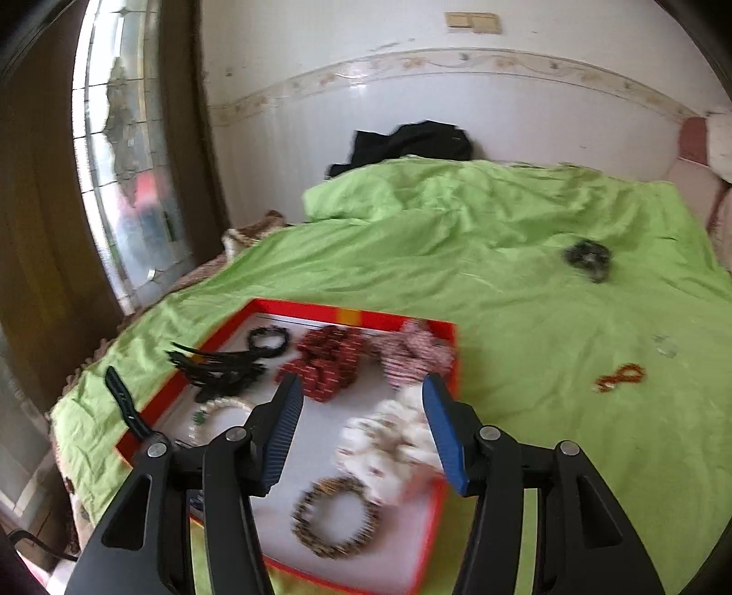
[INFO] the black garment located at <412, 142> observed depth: 66 cm
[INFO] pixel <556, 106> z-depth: 56 cm
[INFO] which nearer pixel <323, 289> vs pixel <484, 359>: pixel <484, 359>
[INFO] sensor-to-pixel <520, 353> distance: 28 cm
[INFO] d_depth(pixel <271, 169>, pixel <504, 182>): 48 cm
